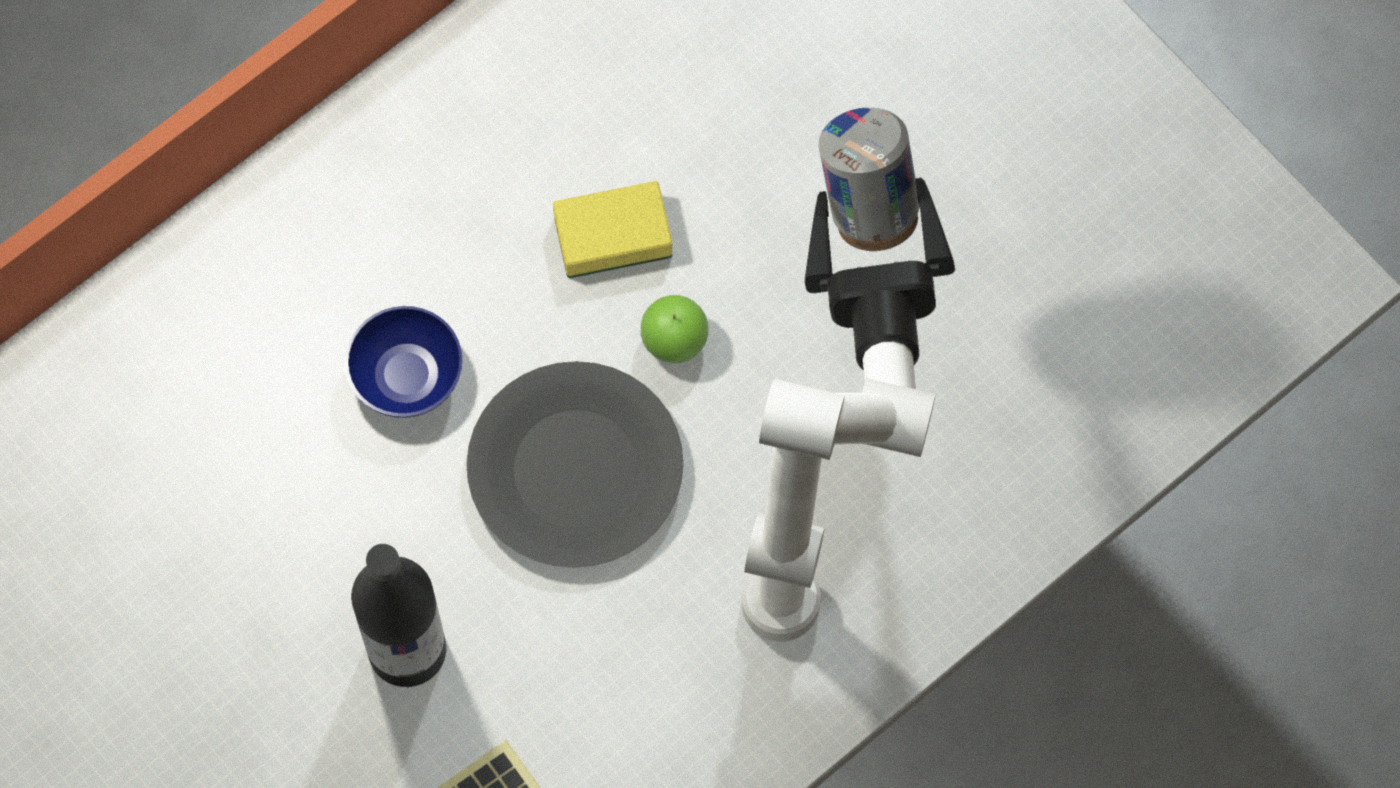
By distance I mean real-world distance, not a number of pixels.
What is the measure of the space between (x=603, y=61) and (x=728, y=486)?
1.545 ft

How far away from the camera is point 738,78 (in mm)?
3874

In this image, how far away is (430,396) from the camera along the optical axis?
12.316 feet

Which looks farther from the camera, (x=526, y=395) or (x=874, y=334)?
(x=526, y=395)

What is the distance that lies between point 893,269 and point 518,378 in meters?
0.475

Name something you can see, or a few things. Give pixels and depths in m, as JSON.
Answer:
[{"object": "bowl", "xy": [403, 361], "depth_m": 3.770}, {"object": "bottle", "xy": [398, 618], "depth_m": 3.473}]

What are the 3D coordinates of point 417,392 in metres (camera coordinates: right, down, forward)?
(-0.278, -0.001, 3.759)

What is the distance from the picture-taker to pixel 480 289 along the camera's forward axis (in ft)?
12.464

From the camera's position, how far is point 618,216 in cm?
378.3

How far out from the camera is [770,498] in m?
3.403

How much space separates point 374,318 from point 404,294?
2.41 inches

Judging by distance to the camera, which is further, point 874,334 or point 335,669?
point 335,669

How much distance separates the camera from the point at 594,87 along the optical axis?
152.39 inches

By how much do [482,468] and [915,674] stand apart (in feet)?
1.530

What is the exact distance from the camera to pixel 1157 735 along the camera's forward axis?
4316mm

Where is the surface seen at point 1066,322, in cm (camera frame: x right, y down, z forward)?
(36.4, -7.1, 378.7)

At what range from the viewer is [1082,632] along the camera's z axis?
435.6cm
